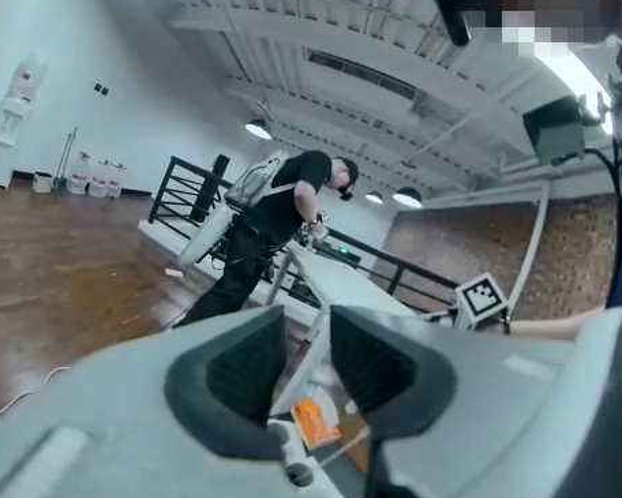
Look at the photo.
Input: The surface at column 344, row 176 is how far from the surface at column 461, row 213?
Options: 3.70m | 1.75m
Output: 3.70m
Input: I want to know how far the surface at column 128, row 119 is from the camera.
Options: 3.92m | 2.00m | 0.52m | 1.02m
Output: 2.00m
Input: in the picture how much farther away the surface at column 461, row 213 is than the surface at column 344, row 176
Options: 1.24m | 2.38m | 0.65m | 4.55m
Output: 2.38m
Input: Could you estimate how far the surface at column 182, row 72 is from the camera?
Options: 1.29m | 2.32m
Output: 2.32m
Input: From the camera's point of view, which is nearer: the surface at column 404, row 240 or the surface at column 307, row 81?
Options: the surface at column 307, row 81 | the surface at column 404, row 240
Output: the surface at column 307, row 81
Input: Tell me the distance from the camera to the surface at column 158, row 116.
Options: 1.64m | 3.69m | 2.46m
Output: 2.46m
